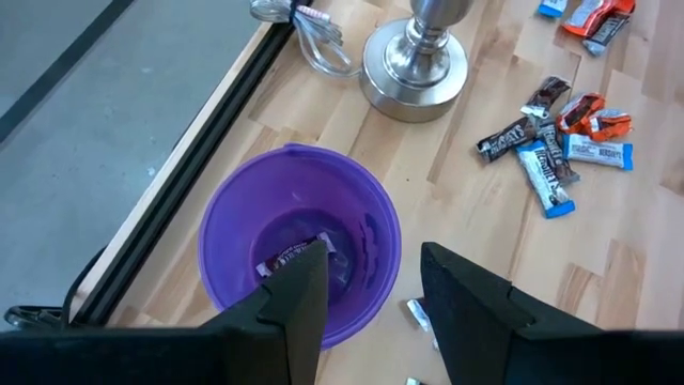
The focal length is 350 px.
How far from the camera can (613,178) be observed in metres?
0.416

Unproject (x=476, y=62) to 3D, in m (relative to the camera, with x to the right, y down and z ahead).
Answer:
(0.173, -0.176, 0.453)

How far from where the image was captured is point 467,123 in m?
0.425

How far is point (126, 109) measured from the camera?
1296 mm

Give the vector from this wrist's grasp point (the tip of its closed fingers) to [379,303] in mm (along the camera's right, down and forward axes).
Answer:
(14, 56, 131)

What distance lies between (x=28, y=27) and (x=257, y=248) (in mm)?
1734

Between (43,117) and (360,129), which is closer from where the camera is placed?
(360,129)

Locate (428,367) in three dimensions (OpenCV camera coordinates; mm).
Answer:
(82, 169, 339)

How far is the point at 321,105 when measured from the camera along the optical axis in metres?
0.417

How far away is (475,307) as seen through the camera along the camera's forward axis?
71 mm

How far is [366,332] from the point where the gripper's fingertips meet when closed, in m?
0.263

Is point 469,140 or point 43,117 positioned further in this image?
point 43,117

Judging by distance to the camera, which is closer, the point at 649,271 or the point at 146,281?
the point at 146,281

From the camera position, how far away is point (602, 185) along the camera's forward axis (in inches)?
16.22

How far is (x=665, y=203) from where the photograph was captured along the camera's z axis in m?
0.410

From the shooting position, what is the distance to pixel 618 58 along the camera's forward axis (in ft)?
1.552

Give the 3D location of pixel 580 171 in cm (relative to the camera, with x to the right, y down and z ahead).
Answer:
(28.6, -2.9, 41.5)

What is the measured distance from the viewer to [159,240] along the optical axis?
0.356 meters

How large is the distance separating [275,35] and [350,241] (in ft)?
0.882

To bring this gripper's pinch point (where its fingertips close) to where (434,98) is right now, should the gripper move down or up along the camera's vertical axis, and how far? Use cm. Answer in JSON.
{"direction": "up", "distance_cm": 12.9}

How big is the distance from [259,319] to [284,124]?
0.366 meters

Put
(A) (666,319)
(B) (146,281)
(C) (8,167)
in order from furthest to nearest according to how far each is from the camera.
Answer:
(C) (8,167) > (A) (666,319) > (B) (146,281)

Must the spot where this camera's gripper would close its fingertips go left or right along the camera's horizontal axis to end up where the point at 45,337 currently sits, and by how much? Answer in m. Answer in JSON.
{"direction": "left", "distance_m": 0.041}

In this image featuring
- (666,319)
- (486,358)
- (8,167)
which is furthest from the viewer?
(8,167)

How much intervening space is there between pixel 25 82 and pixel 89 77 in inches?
9.11

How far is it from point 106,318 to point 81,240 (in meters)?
1.046

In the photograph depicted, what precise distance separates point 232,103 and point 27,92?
4.719ft
